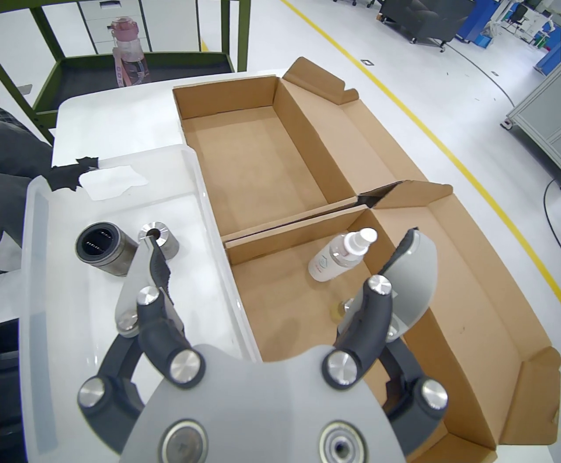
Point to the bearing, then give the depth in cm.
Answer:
[103,254], 23.3 cm

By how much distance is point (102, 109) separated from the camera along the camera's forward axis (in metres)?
0.426

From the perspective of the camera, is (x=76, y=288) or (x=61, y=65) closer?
(x=76, y=288)

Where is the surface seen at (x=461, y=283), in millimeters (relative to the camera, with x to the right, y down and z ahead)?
(303, 97, 313)

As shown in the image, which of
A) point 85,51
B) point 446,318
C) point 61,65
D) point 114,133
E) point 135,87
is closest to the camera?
point 446,318

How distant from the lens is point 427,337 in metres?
0.252

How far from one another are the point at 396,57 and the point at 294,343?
3.149 meters

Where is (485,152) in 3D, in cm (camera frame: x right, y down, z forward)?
(181.8, -59.8, 162.2)

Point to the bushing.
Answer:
[165,243]

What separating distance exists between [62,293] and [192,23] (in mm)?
1956

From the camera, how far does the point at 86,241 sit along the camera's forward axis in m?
0.241

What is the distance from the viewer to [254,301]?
0.953 ft

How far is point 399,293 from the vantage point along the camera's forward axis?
0.278 ft

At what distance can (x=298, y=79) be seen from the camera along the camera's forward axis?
442mm

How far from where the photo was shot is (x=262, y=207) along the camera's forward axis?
1.176 feet

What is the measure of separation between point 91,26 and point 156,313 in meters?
2.067

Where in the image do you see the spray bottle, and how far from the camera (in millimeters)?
[338,258], 232 millimeters

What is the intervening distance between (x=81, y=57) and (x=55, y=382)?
42.59 inches

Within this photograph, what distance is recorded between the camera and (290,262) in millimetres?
321

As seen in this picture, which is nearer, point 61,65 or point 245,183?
point 245,183
